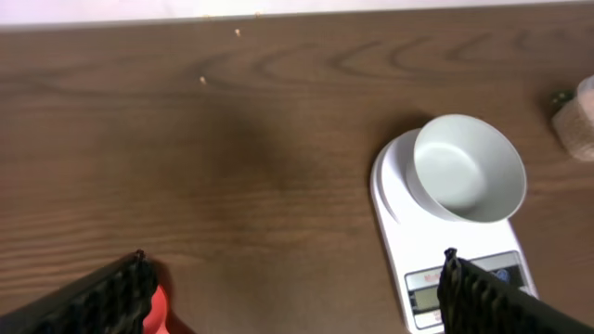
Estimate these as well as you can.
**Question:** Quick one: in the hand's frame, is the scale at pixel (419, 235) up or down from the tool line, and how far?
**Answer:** Down by 5.5in

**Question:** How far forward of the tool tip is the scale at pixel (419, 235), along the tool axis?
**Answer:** 7.6in

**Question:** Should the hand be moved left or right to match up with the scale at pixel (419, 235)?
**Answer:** Right

